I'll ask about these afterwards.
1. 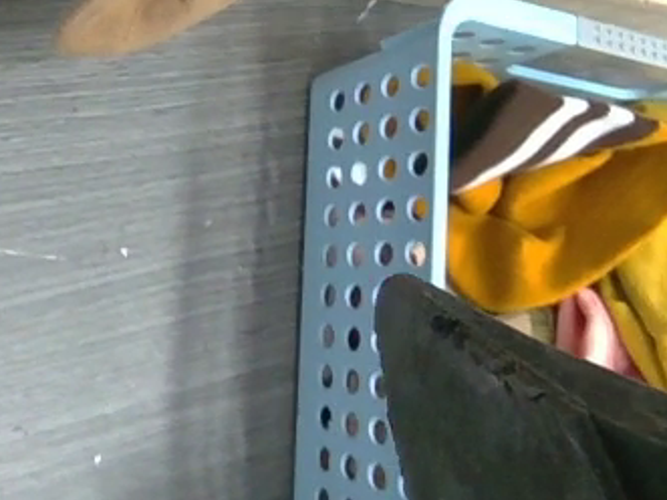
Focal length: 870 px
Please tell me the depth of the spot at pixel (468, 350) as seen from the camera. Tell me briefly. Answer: Approximately 11.6 cm.
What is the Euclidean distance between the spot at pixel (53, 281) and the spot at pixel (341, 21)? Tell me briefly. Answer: Just about 16.8 cm.
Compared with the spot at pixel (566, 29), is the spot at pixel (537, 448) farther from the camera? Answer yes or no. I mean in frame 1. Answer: No.
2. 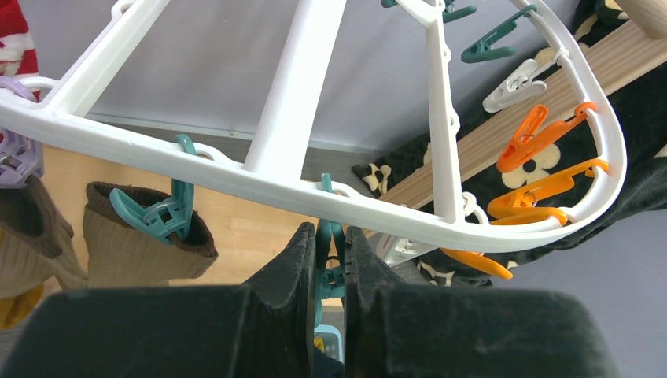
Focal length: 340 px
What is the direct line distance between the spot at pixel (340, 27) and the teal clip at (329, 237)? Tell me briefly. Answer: Approximately 50.1 cm.
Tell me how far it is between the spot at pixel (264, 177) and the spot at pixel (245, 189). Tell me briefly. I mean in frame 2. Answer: Roughly 0.8 cm in a straight line.
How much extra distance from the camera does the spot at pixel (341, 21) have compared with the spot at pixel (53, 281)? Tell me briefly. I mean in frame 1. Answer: Roughly 8.2 cm farther from the camera.
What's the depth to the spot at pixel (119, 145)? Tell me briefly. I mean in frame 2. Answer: 12.3 cm from the camera.
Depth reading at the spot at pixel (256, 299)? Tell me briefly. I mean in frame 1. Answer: The spot at pixel (256, 299) sits about 34.3 cm away.
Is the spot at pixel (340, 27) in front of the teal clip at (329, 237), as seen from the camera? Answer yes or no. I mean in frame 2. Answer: No.
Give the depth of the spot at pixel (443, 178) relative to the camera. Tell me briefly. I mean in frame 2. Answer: About 15.6 cm.
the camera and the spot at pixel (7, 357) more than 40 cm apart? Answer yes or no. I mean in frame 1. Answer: No.
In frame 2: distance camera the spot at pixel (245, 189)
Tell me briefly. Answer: 12.4 cm.
